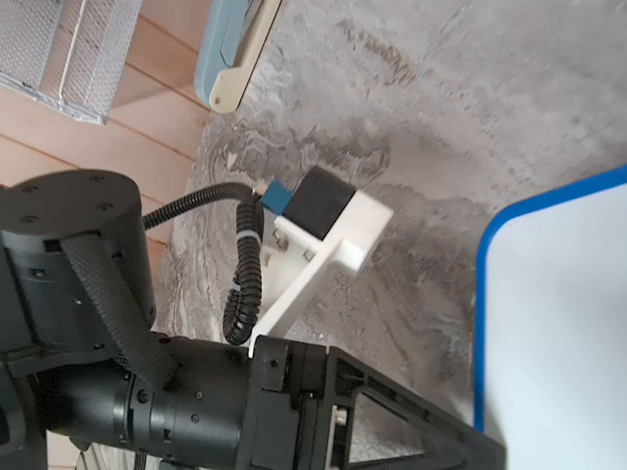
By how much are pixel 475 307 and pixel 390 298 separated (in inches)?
2.29

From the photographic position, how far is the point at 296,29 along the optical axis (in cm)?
46.7

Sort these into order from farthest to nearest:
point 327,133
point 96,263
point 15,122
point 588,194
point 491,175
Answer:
point 15,122
point 327,133
point 491,175
point 588,194
point 96,263

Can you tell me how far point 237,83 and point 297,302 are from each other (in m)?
0.371

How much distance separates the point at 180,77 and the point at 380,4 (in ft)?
0.992

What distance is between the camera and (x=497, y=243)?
0.807 ft

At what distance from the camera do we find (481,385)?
0.226 meters

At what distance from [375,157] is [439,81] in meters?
0.057

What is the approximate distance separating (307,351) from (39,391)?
11.2 cm

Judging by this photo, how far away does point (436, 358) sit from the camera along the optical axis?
0.249 meters

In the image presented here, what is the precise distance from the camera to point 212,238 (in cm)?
48.1

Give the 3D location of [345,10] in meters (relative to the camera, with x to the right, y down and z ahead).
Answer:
(0.023, -0.175, 0.411)

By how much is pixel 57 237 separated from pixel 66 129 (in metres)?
0.451

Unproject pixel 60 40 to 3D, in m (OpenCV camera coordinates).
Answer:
(-0.249, -0.176, 0.432)

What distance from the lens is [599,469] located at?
183mm

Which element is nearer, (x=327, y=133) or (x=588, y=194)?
(x=588, y=194)

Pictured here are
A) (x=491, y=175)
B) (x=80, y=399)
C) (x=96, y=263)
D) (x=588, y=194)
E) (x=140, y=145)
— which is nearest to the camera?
(x=96, y=263)

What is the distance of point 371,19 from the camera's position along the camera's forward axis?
0.380 m

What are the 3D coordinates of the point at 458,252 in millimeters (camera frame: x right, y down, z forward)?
(78, 11, 261)

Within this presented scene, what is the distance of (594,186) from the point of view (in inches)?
8.72

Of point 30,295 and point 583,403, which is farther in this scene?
point 583,403

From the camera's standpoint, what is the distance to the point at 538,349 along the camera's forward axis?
0.213 m

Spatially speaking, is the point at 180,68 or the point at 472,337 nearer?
the point at 472,337
